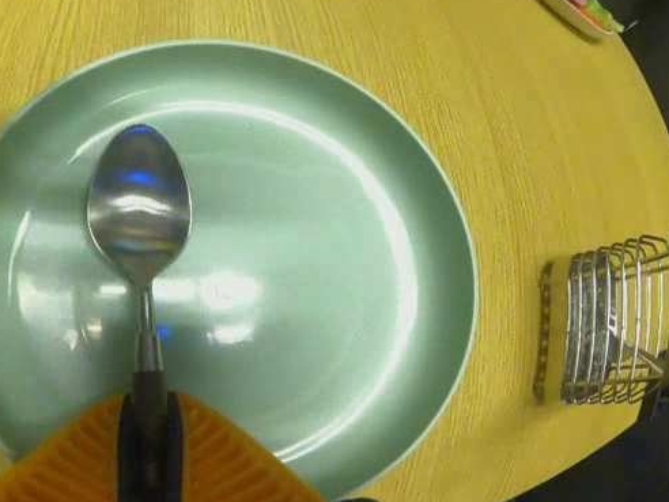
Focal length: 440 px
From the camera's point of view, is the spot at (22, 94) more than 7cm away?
Yes.
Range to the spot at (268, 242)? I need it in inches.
Its depth is about 6.6in.
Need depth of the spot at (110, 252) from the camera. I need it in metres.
Looks like 0.133m.
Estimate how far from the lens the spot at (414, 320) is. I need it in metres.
0.190m, roughly.
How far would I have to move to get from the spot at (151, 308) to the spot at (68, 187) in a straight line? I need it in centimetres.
5.8cm or so.
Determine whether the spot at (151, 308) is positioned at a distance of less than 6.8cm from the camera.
No.
